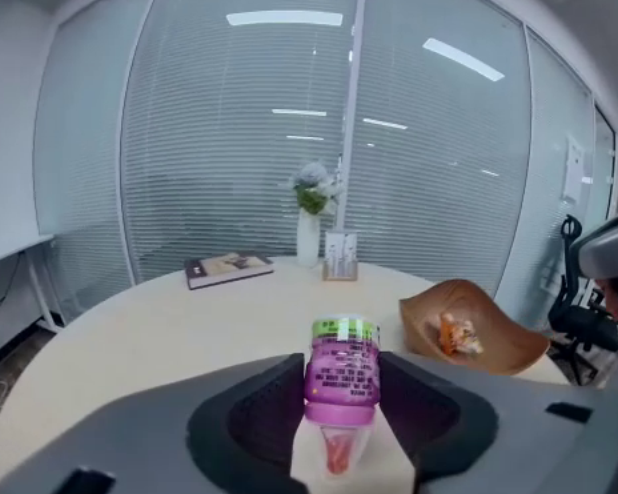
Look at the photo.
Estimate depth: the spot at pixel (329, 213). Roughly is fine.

58 cm or so.

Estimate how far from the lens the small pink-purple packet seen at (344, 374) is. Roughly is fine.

Looks like 8 cm.

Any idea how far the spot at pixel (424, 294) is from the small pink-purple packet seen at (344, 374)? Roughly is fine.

Close to 35 cm.

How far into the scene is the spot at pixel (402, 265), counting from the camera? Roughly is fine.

Around 91 cm.

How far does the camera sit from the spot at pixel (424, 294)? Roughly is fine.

35 cm from the camera.

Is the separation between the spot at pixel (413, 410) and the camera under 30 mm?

No

